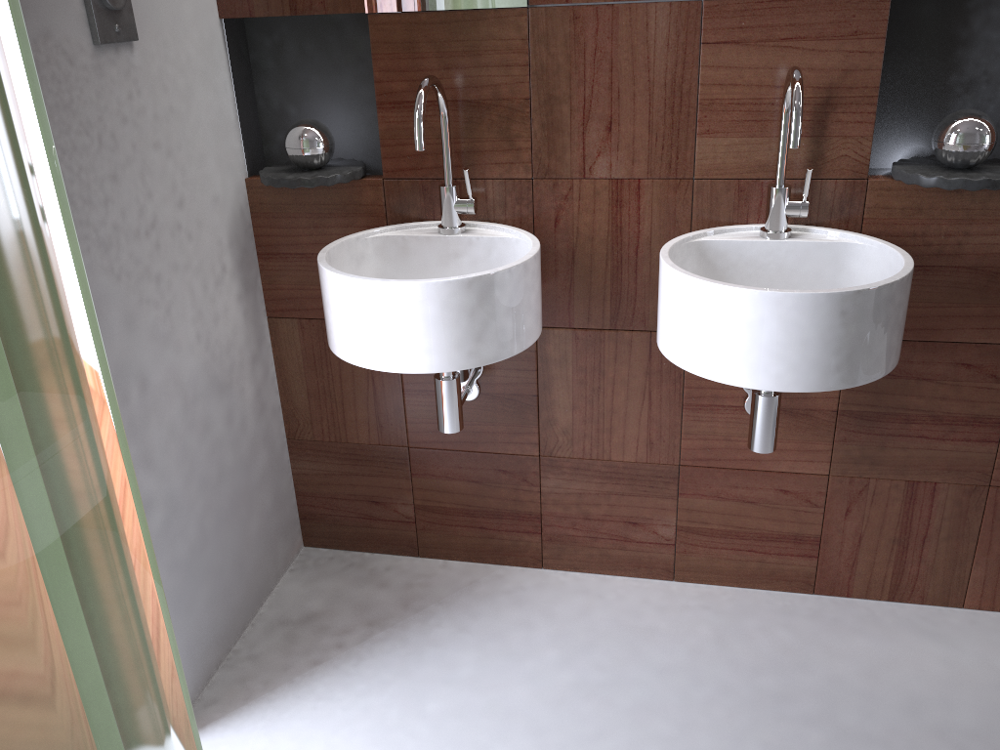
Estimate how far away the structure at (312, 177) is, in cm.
183.0
